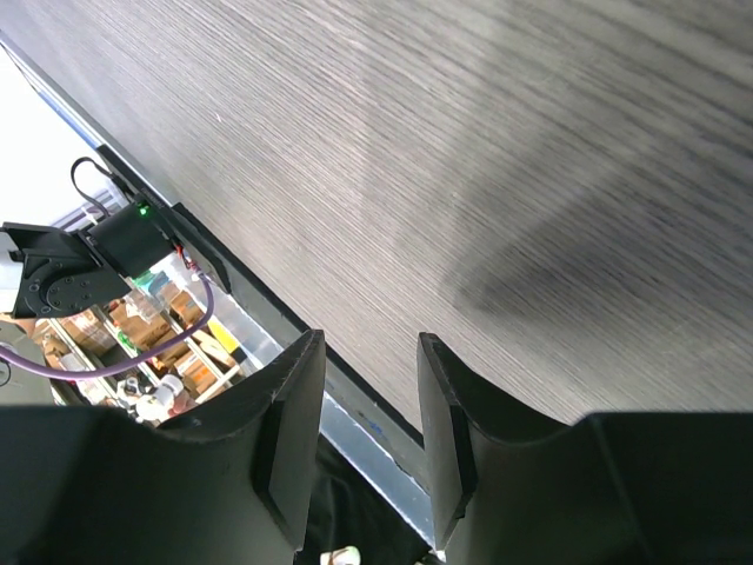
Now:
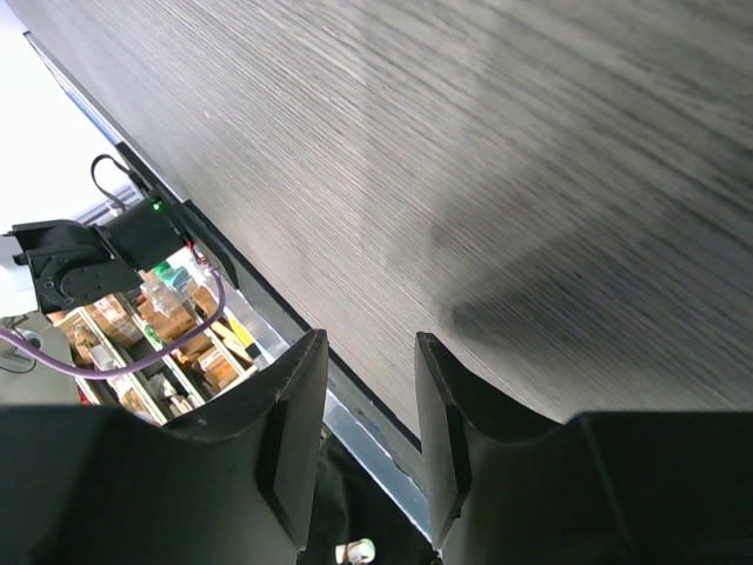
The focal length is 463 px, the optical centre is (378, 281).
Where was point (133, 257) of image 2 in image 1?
[121, 264]
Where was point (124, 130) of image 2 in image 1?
[107, 132]
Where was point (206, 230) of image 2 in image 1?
[197, 233]
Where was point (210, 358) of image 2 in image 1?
[186, 363]
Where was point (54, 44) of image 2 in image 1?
[31, 43]
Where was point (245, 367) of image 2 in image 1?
[223, 371]
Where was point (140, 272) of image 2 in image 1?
[127, 279]
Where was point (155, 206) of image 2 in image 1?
[142, 211]
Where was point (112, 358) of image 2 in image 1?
[84, 366]
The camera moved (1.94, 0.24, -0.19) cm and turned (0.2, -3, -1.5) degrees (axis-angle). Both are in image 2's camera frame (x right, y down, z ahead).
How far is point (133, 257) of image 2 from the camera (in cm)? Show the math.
Same point in image 1: (121, 264)
Lens distortion: small
Corrected for the turn = (121, 264) rotated by (-0.2, 3, 1.5) degrees = (152, 260)
Disparity in x = 152 − 133 = 19 px
Pixels from centre = 152 − 378 = -226 px
Depth = (focal length × move right − pixels from centre × move ahead) / disparity = (463 × 1.94 − (-226) × (-0.19)) / 19 = (898.22 − 42.94) / 19 = 855.28 / 19 = 45.0 cm
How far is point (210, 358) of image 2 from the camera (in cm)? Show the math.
Same point in image 1: (186, 363)
Lens distortion: small
Corrected for the turn = (186, 363) rotated by (-0.2, 3, 1.5) degrees = (212, 358)
Disparity in x = 212 − 210 = 2 px, too small to triangulate
Estimated depth ≈ 329.7 cm
